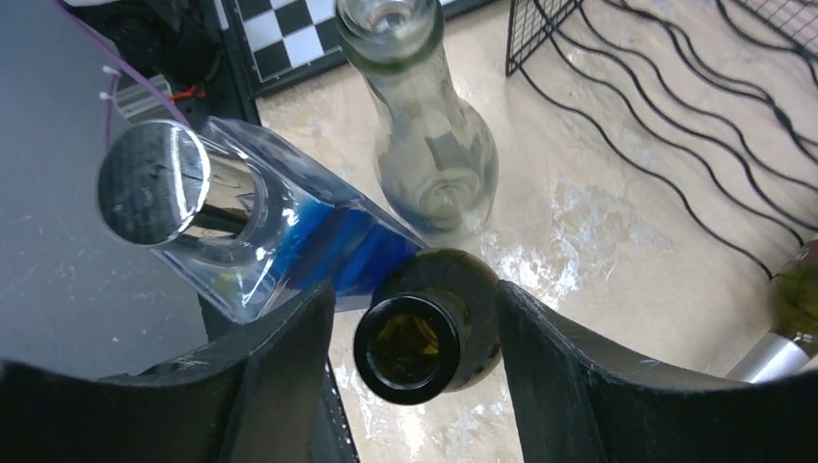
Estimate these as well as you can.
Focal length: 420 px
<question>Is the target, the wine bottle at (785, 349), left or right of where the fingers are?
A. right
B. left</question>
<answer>A.</answer>
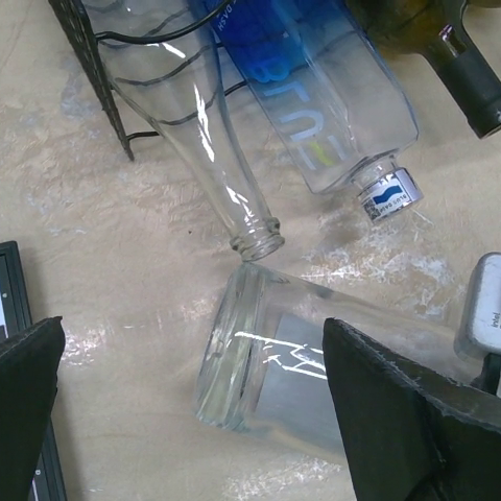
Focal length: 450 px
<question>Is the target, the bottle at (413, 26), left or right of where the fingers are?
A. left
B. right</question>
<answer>B.</answer>
